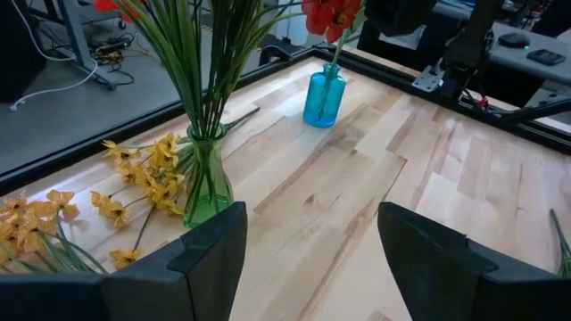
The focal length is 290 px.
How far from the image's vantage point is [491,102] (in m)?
0.713

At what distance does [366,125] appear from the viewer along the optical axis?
570mm

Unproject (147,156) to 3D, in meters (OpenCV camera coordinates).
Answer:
(-0.188, -0.009, 0.386)

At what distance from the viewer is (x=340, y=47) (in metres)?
0.458

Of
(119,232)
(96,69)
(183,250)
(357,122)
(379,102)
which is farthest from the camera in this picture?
(96,69)

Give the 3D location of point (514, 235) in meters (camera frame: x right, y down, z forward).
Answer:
(0.318, 0.102, 0.402)

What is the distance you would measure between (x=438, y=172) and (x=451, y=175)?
0.021m

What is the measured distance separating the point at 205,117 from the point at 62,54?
274.3cm

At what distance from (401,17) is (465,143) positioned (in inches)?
19.71

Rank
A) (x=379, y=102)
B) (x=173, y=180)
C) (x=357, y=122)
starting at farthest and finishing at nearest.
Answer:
(x=379, y=102) → (x=357, y=122) → (x=173, y=180)

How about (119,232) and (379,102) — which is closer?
(119,232)

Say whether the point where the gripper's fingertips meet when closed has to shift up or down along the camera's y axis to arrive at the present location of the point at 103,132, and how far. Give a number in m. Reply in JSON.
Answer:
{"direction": "up", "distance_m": 0.064}

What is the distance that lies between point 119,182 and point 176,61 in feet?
0.747

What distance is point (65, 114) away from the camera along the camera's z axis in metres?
1.800

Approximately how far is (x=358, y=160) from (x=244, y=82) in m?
0.302

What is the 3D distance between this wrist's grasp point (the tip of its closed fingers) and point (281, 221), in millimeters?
259

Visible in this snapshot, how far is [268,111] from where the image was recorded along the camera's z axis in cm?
55.6

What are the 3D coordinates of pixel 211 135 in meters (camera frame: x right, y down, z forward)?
(-0.071, -0.025, 0.269)

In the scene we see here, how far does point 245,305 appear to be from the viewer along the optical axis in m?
0.280

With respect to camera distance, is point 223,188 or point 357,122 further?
point 357,122

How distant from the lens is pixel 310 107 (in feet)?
1.741

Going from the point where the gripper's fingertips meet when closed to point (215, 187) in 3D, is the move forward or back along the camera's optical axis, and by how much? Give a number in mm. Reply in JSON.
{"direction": "forward", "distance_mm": 199}

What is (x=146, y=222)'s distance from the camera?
1.090 ft

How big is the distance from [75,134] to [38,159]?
1.628 m

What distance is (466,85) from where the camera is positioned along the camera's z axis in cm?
66.5

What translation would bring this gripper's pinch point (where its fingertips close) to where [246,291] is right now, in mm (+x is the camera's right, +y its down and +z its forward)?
(-52, 110, 181)

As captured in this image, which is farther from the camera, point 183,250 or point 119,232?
point 119,232
